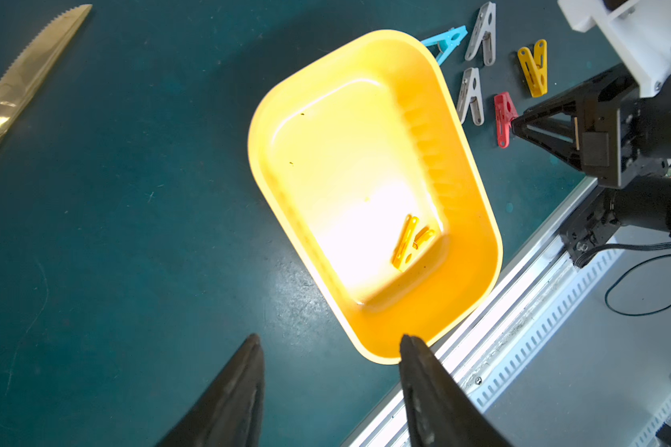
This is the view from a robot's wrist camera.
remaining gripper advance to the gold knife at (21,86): 5.7in.
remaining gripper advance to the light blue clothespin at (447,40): 9.7in.
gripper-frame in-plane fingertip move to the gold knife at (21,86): Left: 8.9in, then up: 2.8in.
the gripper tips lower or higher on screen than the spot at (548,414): Higher.
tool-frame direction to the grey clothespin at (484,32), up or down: Up.
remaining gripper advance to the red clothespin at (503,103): 9.9in.
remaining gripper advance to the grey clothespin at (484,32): 10.4in.
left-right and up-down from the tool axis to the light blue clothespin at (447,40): Right: 4.4in, then up: 4.0in.
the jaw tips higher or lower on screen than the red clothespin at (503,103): Lower.
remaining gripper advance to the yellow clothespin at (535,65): 10.7in.
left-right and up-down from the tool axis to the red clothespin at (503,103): Right: 7.3in, then up: 1.8in.
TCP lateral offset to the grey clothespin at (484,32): Right: 6.1in.
